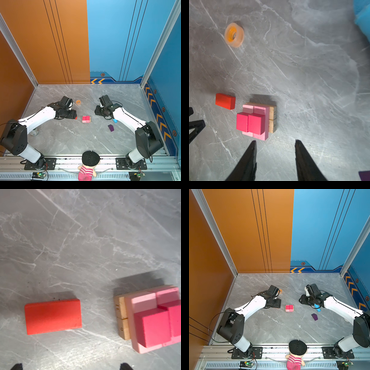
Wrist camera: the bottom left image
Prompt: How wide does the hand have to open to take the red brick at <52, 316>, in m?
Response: roughly 0.031 m

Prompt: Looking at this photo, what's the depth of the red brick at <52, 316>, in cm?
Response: Roughly 15.2 cm from the viewpoint.

